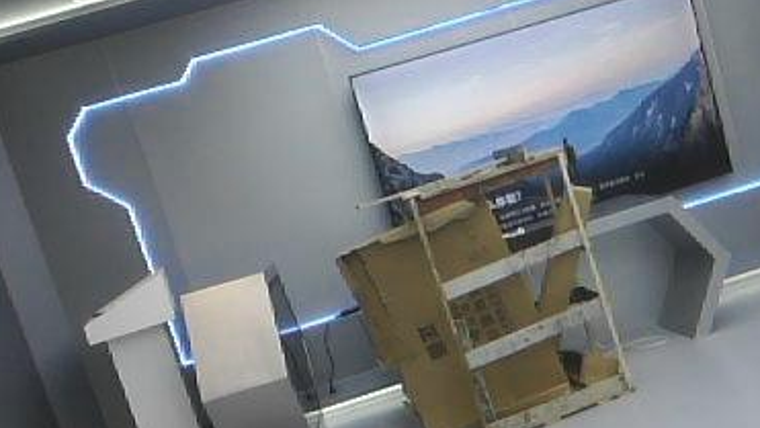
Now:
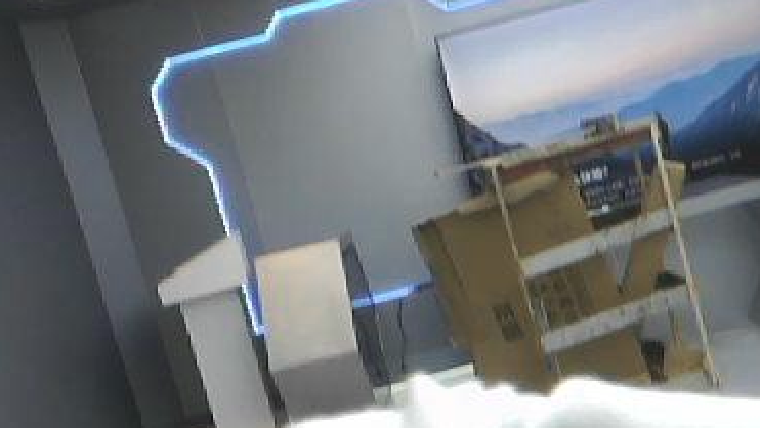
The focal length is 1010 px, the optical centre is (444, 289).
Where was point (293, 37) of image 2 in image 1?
[210, 82]
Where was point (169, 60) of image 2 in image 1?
[85, 108]
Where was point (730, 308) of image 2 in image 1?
[641, 316]
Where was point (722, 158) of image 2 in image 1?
[627, 179]
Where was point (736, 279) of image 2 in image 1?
[646, 293]
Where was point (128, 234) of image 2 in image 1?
[51, 279]
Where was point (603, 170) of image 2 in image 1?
[516, 195]
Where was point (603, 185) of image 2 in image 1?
[516, 208]
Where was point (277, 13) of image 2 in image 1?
[193, 60]
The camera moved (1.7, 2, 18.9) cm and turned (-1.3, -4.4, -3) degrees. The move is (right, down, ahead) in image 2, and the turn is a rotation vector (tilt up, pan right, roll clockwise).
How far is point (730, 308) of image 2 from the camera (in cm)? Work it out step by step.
Same point in image 1: (641, 316)
Lens distortion: small
Corrected for the turn = (641, 316) rotated by (1.3, 4.4, 3) degrees = (722, 306)
Parallax in x = 722 - 730 = -8 px, too small to triangulate
Depth: about 518.9 cm
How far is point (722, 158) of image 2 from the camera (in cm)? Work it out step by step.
Same point in image 1: (627, 179)
Lens distortion: small
Corrected for the turn = (627, 179) rotated by (1.3, 4.4, 3) degrees = (715, 166)
Parallax in y = 166 - 158 = 8 px, too small to triangulate
Depth: about 557.9 cm
